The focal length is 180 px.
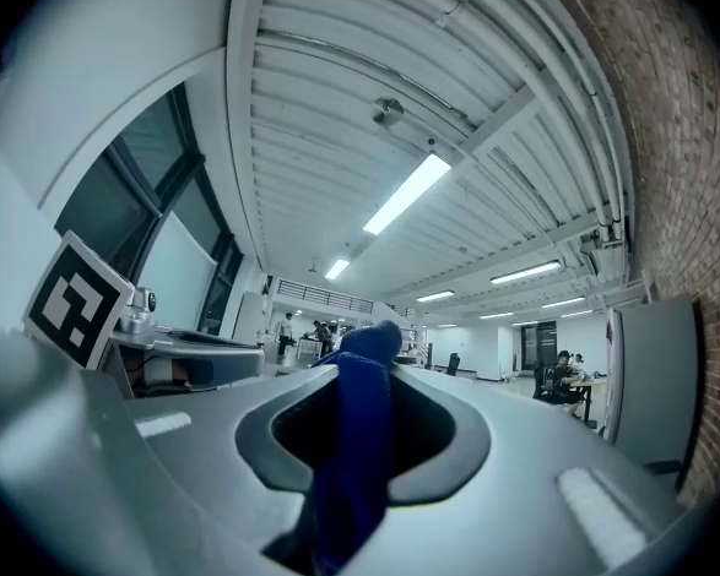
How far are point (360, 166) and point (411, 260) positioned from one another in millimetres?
2111

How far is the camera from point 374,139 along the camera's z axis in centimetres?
122.8

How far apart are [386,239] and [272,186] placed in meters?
1.743

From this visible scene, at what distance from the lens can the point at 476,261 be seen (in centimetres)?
288.3

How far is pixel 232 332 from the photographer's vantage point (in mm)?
3067

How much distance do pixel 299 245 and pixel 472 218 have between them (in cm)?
289.1

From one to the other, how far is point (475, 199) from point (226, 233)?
11.570 feet

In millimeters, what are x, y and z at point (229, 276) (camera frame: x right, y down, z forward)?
(-2552, -195, 3210)

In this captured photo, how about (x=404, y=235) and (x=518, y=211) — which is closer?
(x=518, y=211)

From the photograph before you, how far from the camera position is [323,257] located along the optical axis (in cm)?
375.5

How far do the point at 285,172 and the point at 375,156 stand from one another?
3.239 feet

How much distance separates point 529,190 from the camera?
1.298 metres

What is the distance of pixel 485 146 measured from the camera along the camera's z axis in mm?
912

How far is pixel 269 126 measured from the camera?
3.814 ft

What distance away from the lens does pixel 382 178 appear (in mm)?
1633

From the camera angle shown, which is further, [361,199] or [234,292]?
[234,292]

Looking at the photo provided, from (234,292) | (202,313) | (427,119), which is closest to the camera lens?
(427,119)

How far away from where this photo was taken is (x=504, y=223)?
1.866 m

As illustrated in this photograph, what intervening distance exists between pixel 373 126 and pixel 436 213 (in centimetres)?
125.0

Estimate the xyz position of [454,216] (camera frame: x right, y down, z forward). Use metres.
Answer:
(1.146, -0.864, 1.971)

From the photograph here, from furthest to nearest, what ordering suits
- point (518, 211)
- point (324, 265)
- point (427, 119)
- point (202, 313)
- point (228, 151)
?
point (324, 265)
point (202, 313)
point (518, 211)
point (228, 151)
point (427, 119)

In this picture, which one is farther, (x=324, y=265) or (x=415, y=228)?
(x=324, y=265)

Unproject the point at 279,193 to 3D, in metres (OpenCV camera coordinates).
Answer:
(-1.010, -1.155, 2.003)
